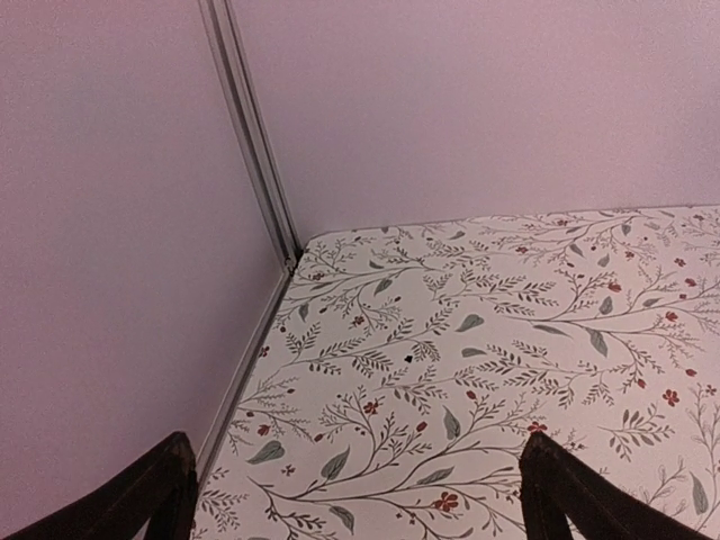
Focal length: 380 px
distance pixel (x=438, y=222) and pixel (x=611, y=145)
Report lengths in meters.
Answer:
0.278
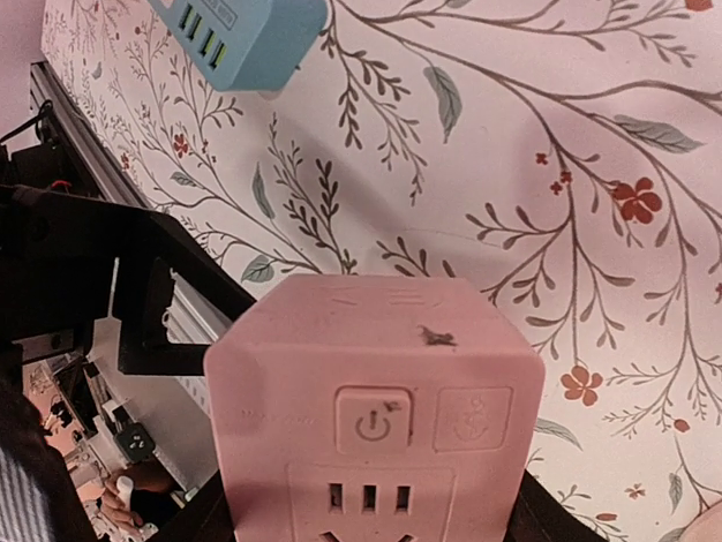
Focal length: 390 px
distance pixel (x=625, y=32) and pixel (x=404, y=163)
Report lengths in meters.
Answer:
0.090
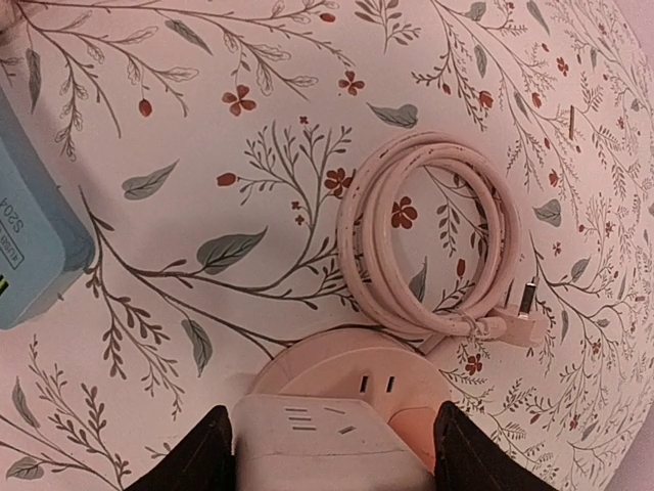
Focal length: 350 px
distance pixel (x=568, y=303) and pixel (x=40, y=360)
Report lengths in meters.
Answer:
0.332
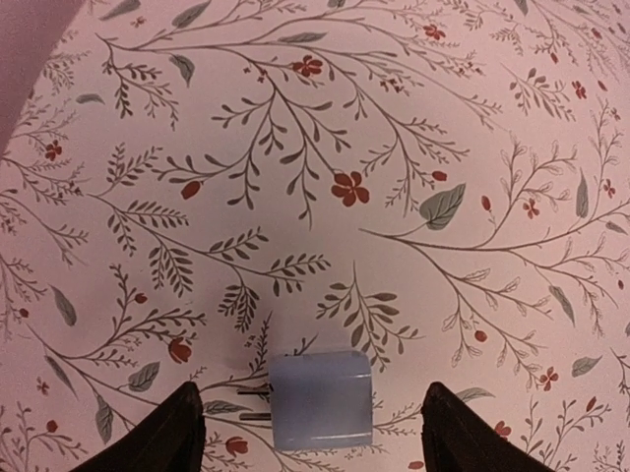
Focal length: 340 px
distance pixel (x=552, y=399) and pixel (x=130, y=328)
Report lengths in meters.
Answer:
0.245
